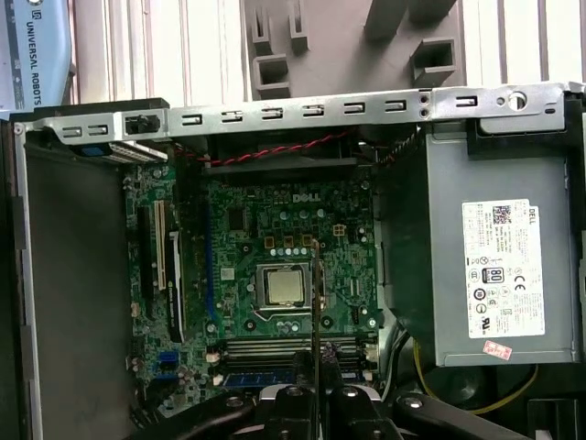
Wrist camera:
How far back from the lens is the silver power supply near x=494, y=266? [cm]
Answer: 20.5cm.
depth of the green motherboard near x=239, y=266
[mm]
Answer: 355mm.
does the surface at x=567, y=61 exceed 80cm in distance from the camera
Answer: Nope.
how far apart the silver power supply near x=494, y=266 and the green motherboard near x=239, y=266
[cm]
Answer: 22.5cm.
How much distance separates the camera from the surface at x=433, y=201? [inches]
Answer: 8.1in.
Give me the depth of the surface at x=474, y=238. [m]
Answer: 0.205m.
